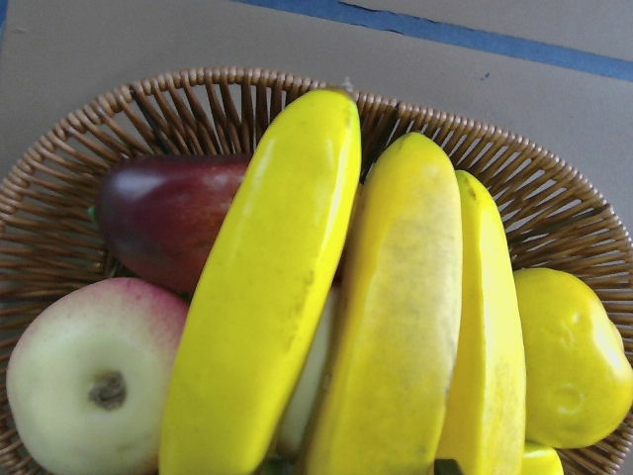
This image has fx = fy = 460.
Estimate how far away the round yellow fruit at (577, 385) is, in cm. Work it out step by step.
Real size ≈ 7.0 cm
Endpoints: (569, 274), (582, 446)
Size in the image = √((582 - 569)² + (446 - 274)²) = 172 px
Depth = focal length · real size / size in the image = 460 · 7.0 / 172 = 18.7 cm
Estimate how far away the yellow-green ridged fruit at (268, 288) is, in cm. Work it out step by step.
Real size ≈ 3.8 cm
Endpoints: (205, 267), (323, 306)
Size in the image = √((323 - 205)² + (306 - 267)²) = 124 px
Depth = focal length · real size / size in the image = 460 · 3.8 / 124 = 14.1 cm
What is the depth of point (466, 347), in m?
0.141
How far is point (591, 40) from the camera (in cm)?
24.0
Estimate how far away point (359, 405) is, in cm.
13.3
